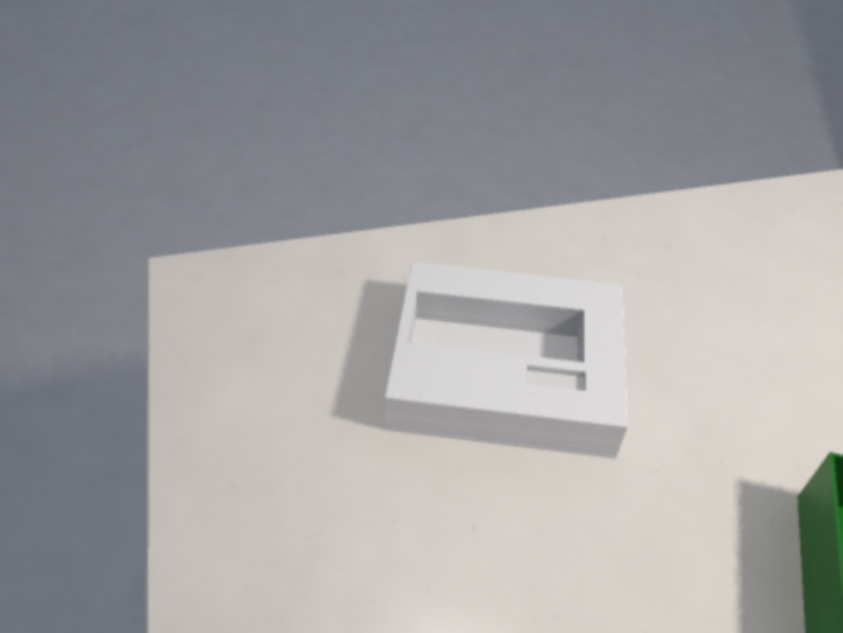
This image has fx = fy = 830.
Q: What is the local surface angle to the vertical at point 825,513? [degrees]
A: 0
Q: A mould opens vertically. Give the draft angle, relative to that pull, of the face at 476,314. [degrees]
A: 0
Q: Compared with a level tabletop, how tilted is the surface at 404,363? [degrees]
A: 0
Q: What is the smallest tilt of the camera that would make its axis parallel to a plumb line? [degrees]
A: 42
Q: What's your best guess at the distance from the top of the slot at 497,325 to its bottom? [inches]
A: 1.3
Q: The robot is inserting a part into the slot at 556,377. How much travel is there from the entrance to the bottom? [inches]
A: 0.3
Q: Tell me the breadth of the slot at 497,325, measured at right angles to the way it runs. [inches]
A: 2.1
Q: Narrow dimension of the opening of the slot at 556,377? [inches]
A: 0.7
